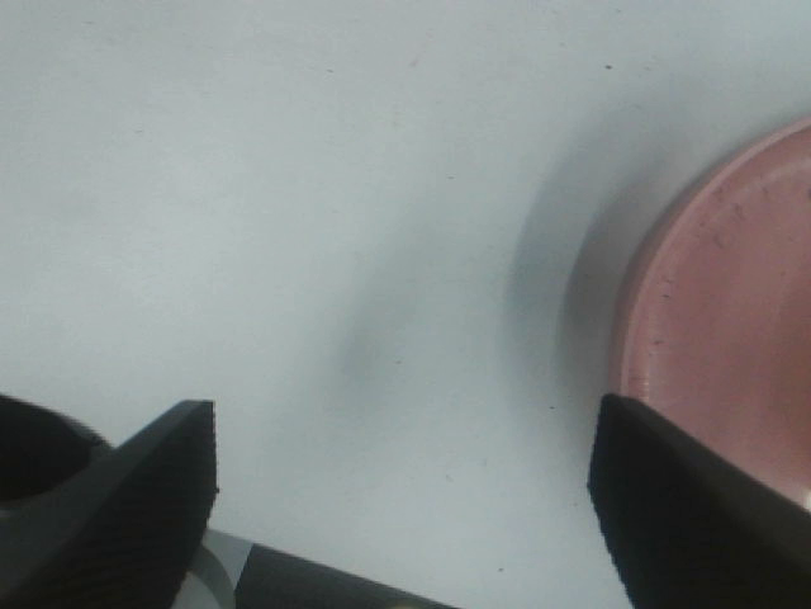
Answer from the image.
Along the gripper's pointing direction, would the pink plate at (x=722, y=344) lie beyond a 21 cm advance?
A) No
B) Yes
-> A
Give the lateral move that would center the gripper on the pink plate at (x=722, y=344).
A) 13 cm to the right
B) 13 cm to the left
-> A
